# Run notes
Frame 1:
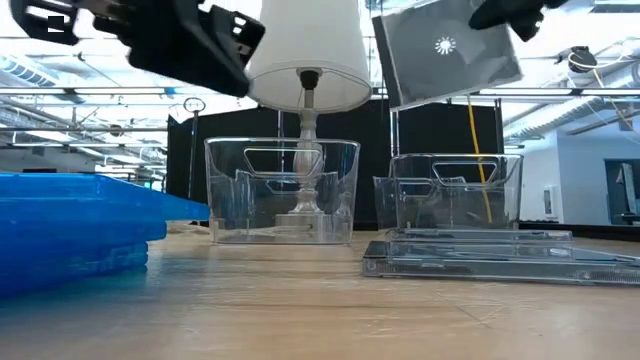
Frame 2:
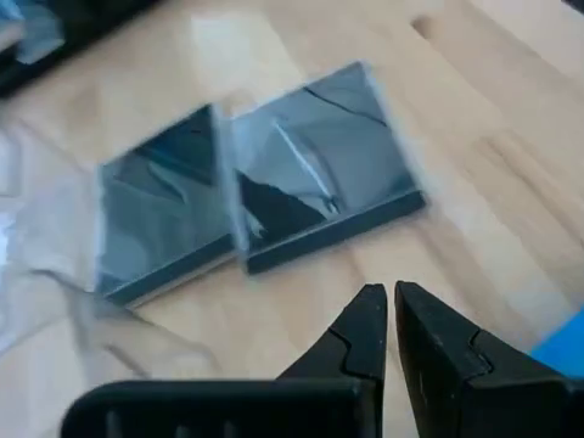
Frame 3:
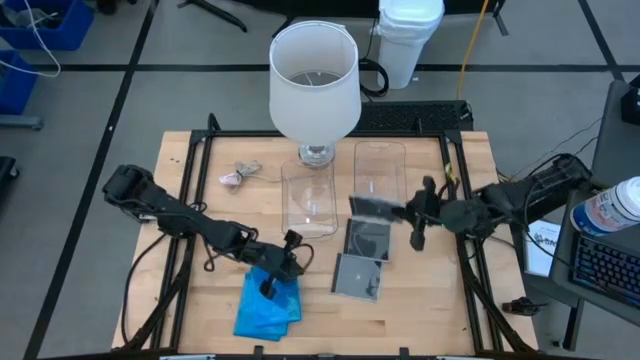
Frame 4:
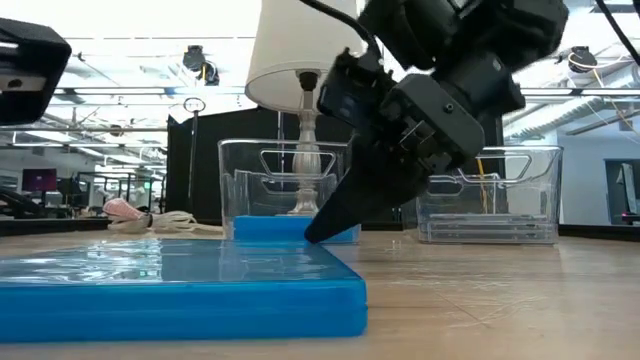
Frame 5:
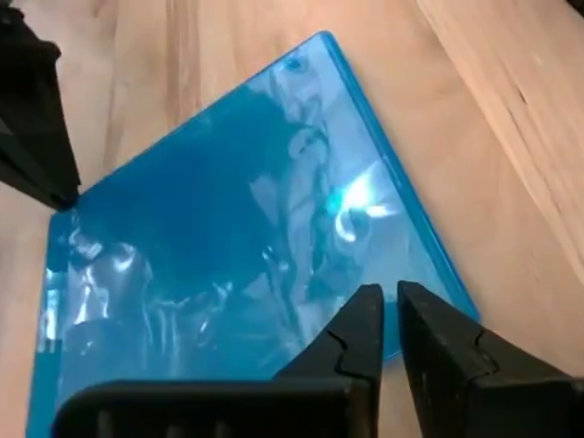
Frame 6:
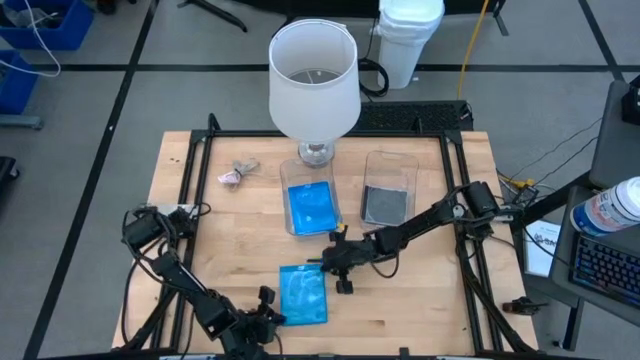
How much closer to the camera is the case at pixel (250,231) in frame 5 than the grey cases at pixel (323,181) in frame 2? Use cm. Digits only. 9.1
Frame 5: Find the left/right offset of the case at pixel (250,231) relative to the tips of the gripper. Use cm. left: 5.5
